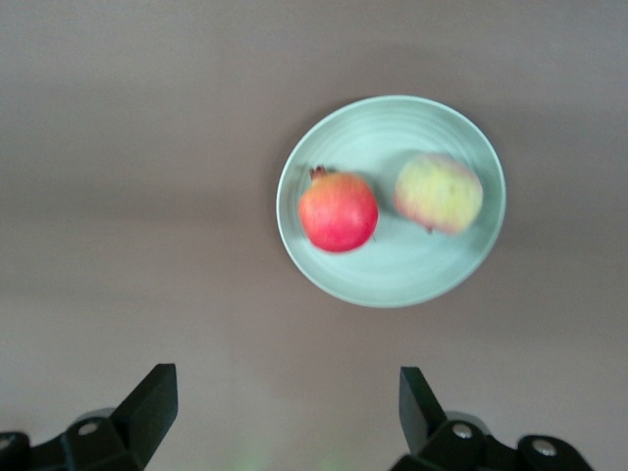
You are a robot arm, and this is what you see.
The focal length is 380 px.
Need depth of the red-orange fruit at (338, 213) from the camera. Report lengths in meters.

0.350 m

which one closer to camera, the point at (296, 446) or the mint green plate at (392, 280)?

the mint green plate at (392, 280)

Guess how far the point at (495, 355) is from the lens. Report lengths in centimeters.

48.2 cm

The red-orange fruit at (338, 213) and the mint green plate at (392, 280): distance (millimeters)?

127 mm

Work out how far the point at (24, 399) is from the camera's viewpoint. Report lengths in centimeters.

58.0 cm

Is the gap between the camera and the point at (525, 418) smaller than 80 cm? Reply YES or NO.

YES

